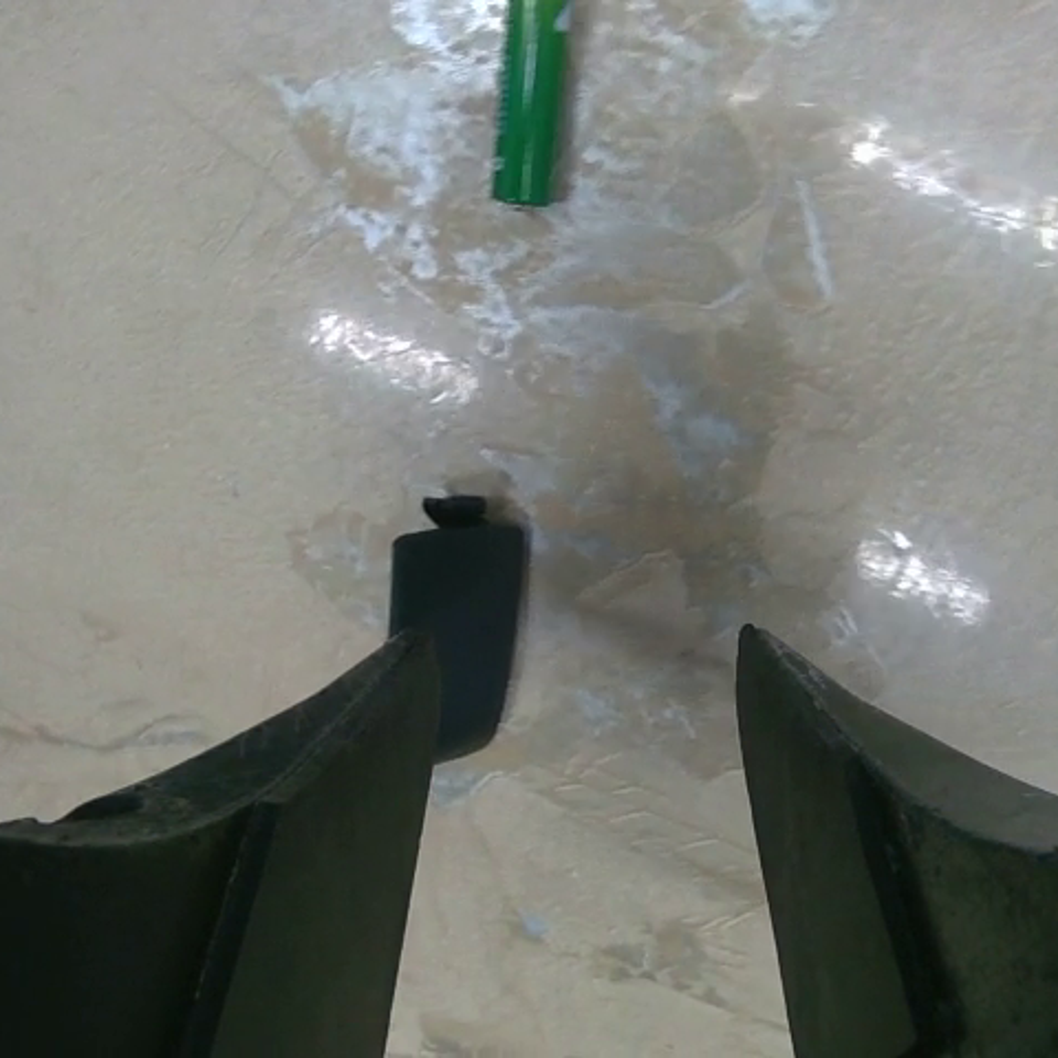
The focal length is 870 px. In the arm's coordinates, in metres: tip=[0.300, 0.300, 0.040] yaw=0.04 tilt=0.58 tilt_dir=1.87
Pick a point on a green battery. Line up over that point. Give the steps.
Green battery: at (538, 133)
Spot straight below the gripper: (608, 588)
Offset right in the image ~ -0.010 m
Offset up in the image ~ 0.082 m
Image right, in the arm's axes = (cos(yaw), sin(yaw)) = (cos(0.04), sin(0.04)) = (0.999, 0.040)
Image up, in the arm's axes = (-sin(yaw), cos(yaw)) = (-0.040, 0.999)
Move = offset right * image right + offset up * image up = -0.010 * (0.999, 0.040) + 0.082 * (-0.040, 0.999) = (-0.013, 0.082) m
New position = tip + move = (0.300, 0.300) + (-0.013, 0.082) = (0.287, 0.382) m
Distance to move = sqrt((-0.013)**2 + 0.082**2) = 0.083 m
Lined up to begin with (within 0.02 m)? 0.083 >= 0.02, so no
